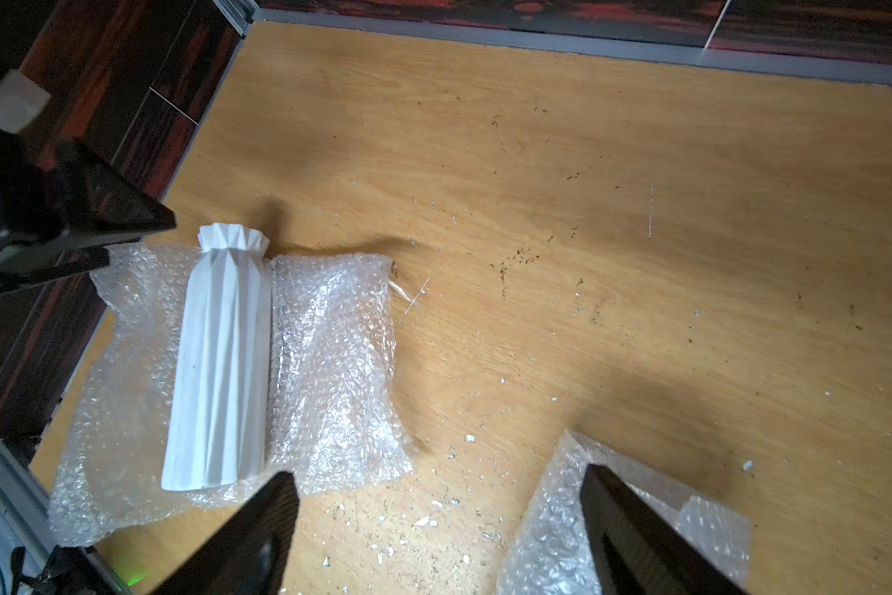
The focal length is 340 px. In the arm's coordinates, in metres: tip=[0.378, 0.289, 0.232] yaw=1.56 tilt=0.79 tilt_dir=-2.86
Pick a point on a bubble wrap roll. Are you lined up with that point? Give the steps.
Bubble wrap roll: pixel (549, 564)
Where the gripper would land if lowered straight down: (502, 430)
Error right in the picture ≈ 0.031 m
Error up in the picture ≈ -0.063 m
Picture right, in the arm's axes = (cos(yaw), sin(yaw)) = (cos(1.56), sin(1.56)) = (0.011, 1.000)
Picture up, in the arm's axes = (-sin(yaw), cos(yaw)) = (-1.000, 0.011)
Move = error right × picture right + error up × picture up = 0.031 × (0.011, 1.000) + (-0.063) × (-1.000, 0.011) = (0.063, 0.030) m
Goal = tip + move = (0.378, 0.289) + (0.063, 0.030) = (0.441, 0.319) m
Distance to move = √(0.063² + 0.030²) = 0.070 m
Lined up (within 0.02 m)? 0.070 ≥ 0.02, so no
